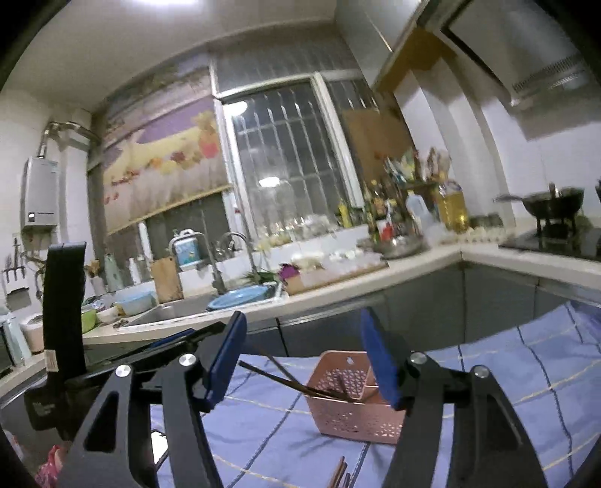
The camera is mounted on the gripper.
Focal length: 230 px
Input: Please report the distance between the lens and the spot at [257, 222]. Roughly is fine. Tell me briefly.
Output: Somewhere near 1445 mm.
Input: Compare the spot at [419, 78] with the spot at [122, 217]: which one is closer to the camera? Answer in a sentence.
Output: The spot at [419, 78] is nearer the lens.
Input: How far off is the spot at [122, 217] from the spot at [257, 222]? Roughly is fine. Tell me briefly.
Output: Around 1006 mm.
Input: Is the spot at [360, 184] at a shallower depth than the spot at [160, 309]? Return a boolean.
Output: False
